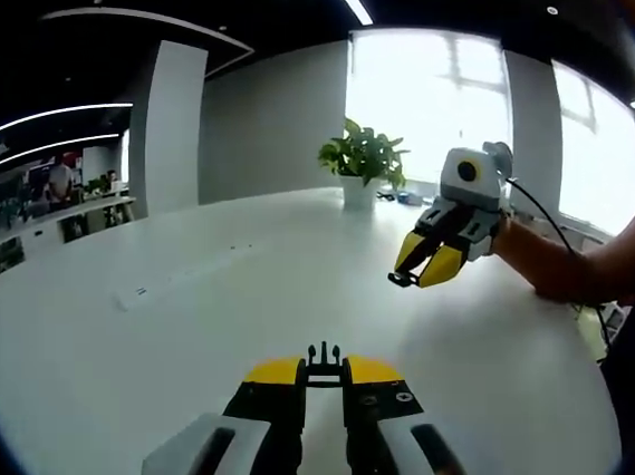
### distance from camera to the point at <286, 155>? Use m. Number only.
2.608

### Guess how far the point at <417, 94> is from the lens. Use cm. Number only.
188.4

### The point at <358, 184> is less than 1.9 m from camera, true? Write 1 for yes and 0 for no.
1

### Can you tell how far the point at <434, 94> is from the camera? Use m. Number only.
1.807

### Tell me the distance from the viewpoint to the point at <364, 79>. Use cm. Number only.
209.1

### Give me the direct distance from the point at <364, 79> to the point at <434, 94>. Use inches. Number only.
29.8

